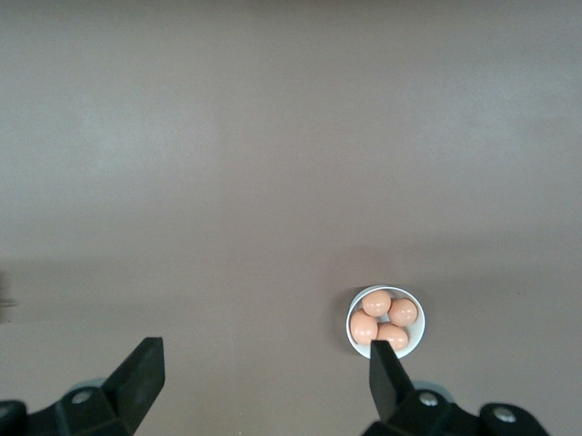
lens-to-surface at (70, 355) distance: 583 millimeters
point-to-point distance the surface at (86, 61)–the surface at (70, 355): 474 millimeters
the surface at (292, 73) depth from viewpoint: 524 millimeters
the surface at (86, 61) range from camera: 523 millimeters
